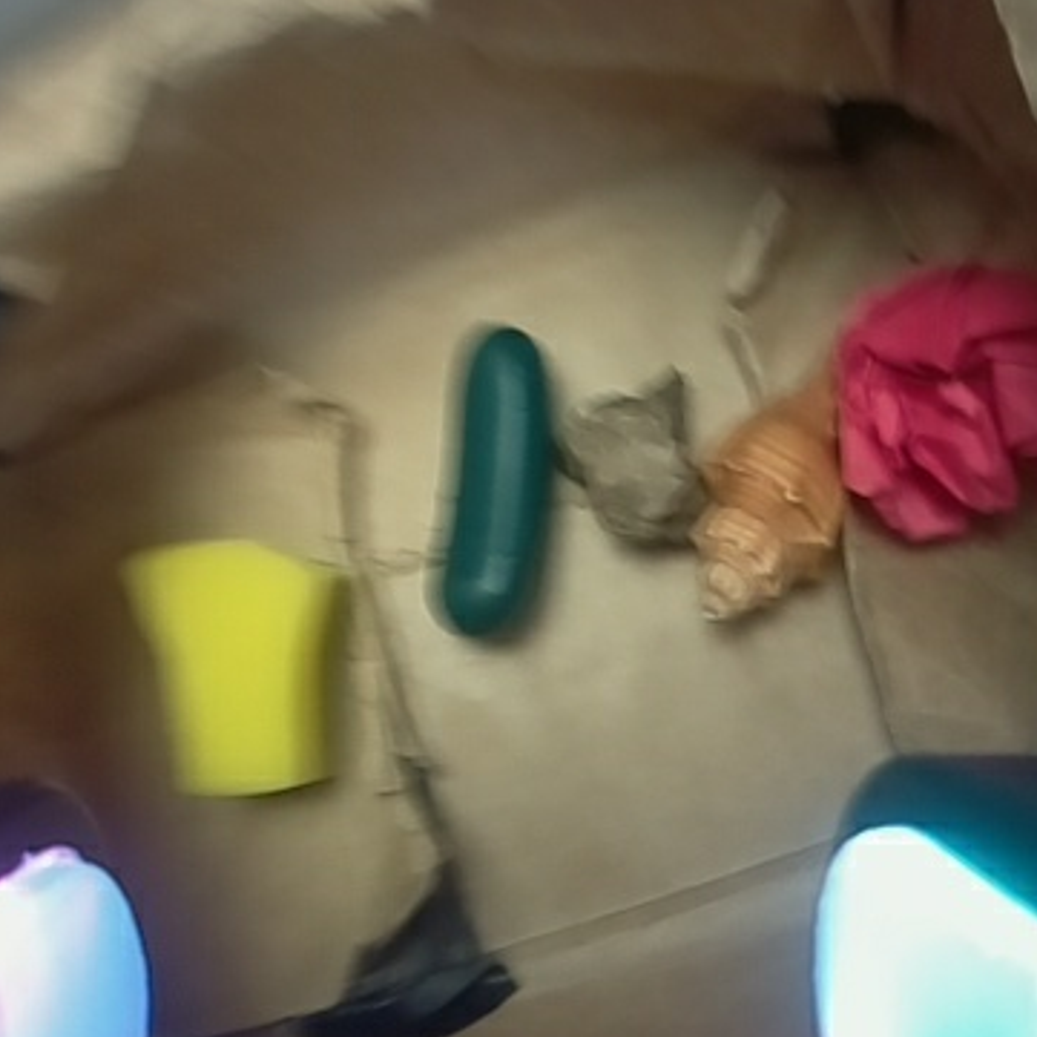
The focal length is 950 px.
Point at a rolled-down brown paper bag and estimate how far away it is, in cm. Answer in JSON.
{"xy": [288, 41], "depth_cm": 18.3}
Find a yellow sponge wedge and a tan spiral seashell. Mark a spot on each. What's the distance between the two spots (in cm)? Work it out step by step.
Yellow sponge wedge: pixel (239, 662), depth ~ 20.1 cm
Tan spiral seashell: pixel (771, 507), depth ~ 19.8 cm
Difference across the image ~ 11.7 cm
Depth difference = 20.1 - 19.8 = 0.3 cm
Straight-line distance = sqrt(difference across the image**2 + depth difference**2) = sqrt(11.7**2 + 0.3**2) = 11.7 cm
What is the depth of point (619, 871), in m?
0.21
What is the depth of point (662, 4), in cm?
18.2
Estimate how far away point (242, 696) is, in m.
0.20
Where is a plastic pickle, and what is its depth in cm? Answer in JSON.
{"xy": [495, 481], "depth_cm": 21.1}
